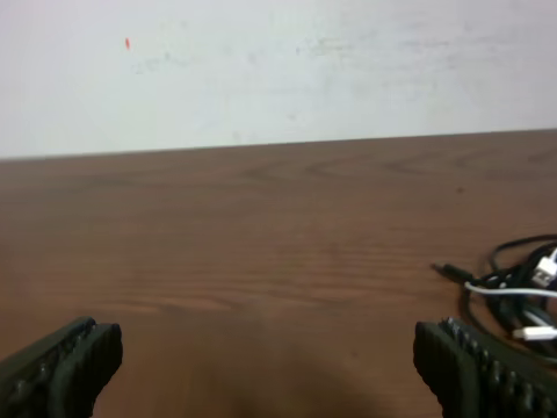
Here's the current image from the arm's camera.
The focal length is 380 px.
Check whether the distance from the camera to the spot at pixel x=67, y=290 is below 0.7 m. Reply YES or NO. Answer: YES
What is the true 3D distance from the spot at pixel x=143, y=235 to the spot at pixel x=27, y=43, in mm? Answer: Close to 356 mm.
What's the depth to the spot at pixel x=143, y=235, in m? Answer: It's roughly 0.420 m from the lens.
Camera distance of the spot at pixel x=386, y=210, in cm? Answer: The depth is 43.4 cm.
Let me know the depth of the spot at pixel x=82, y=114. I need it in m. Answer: The spot at pixel x=82, y=114 sits about 0.585 m away.
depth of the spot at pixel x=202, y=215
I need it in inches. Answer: Close to 17.6 in.
